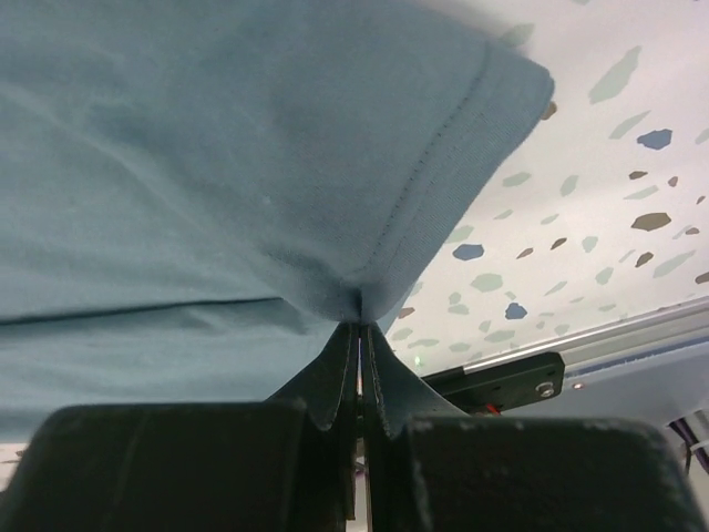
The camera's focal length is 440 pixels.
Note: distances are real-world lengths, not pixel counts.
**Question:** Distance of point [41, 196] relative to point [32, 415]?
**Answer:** Point [32, 415] and point [41, 196] are 0.177 m apart.

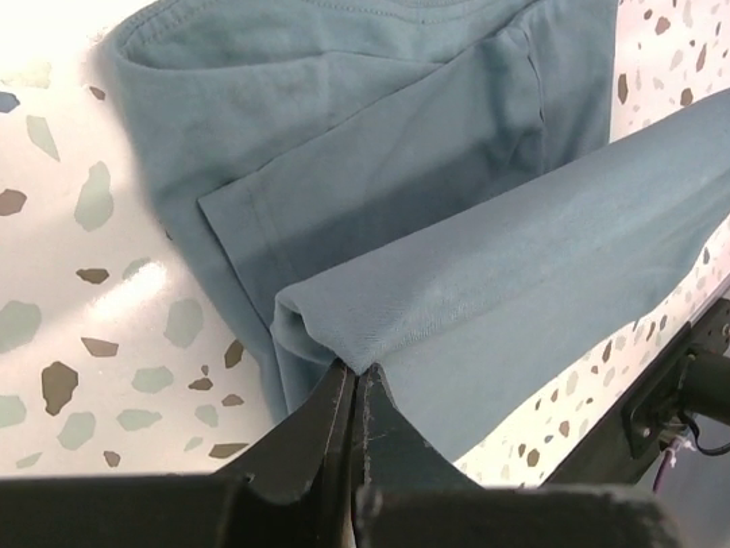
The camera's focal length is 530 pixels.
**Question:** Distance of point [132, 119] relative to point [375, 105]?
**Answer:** Point [375, 105] and point [132, 119] are 0.105 m apart.

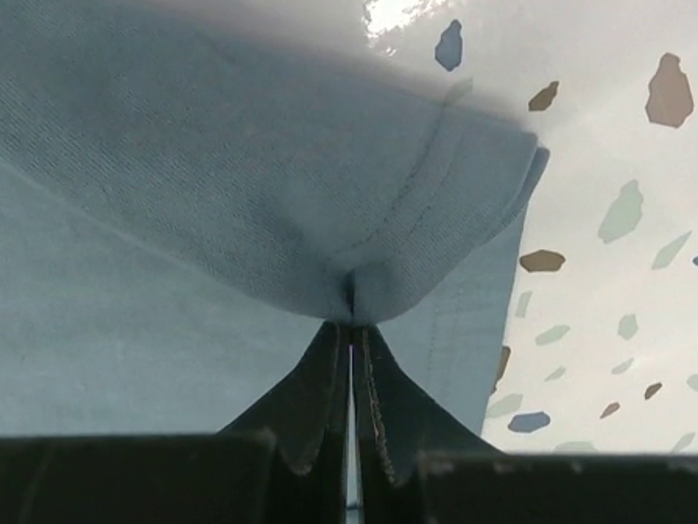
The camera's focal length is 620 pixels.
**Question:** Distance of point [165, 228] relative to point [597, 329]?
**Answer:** Point [597, 329] and point [165, 228] are 0.139 m apart.

